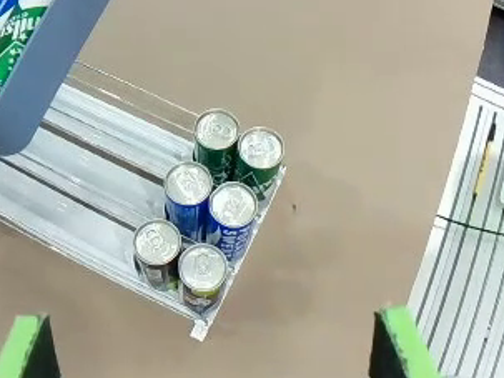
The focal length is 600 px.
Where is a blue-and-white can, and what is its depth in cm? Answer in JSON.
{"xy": [233, 202], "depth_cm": 63.1}
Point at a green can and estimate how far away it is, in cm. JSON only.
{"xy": [215, 127], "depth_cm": 67.2}
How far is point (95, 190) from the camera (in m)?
0.776
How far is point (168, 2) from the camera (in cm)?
93.5
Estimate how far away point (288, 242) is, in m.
0.759
